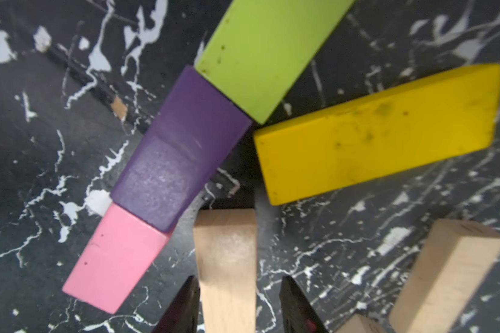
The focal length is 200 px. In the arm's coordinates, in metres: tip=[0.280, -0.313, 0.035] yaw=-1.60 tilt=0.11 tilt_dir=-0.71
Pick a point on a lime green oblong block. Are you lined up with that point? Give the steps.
Lime green oblong block: at (260, 48)
Spot straight below the gripper: (242, 275)
Error right in the image ≈ 0.006 m
Error up in the image ≈ 0.093 m
Image right, in the arm's axes = (cos(yaw), sin(yaw)) = (cos(-1.60), sin(-1.60)) = (-0.029, -1.000)
Image up, in the arm's axes = (-sin(yaw), cos(yaw)) = (1.000, -0.029)
Move = error right * image right + error up * image up = 0.006 * (-0.029, -1.000) + 0.093 * (1.000, -0.029) = (0.093, -0.009) m
Goal = tip + move = (0.280, -0.313) + (0.093, -0.009) = (0.373, -0.322) m
Distance to move = sqrt(0.093^2 + (-0.009)^2) = 0.093 m
Lined up (within 0.02 m)? 0.093 >= 0.02, so no
